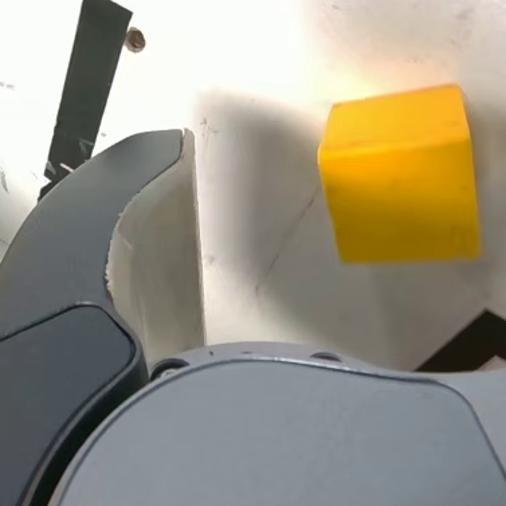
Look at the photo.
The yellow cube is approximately 0.04 m in width.
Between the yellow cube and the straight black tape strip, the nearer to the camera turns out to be the yellow cube.
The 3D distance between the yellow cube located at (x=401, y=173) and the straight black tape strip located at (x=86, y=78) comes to 0.13 m.
